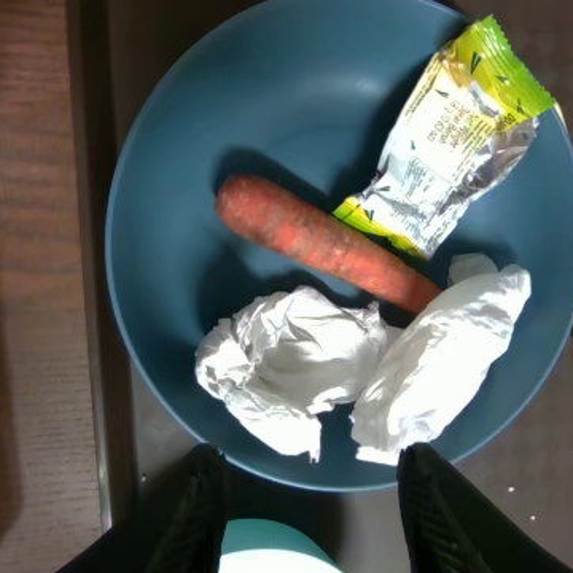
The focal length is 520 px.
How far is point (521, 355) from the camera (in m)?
0.24
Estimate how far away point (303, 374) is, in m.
0.22
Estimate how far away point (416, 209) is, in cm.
23.8
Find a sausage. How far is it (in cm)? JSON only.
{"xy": [263, 212], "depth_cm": 21.6}
